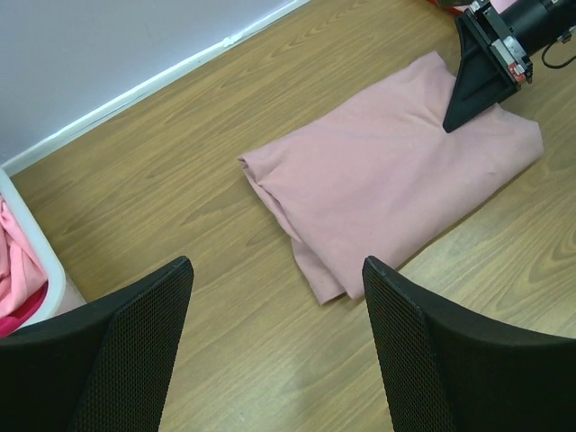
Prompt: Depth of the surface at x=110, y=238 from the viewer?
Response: 16.9 inches.

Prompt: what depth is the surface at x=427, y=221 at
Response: 14.7 inches.

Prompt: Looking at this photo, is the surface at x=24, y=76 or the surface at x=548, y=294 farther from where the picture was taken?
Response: The surface at x=24, y=76.

